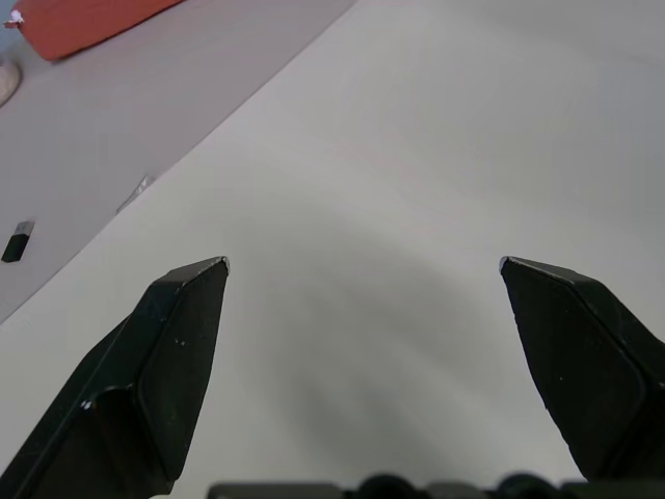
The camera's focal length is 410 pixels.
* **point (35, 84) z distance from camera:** 466 mm.
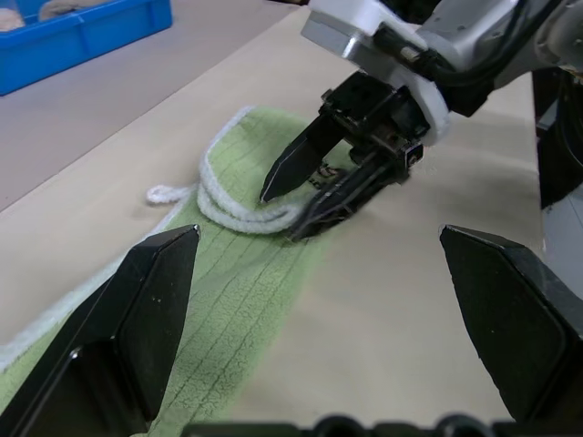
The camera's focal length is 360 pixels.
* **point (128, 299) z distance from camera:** 63 mm.
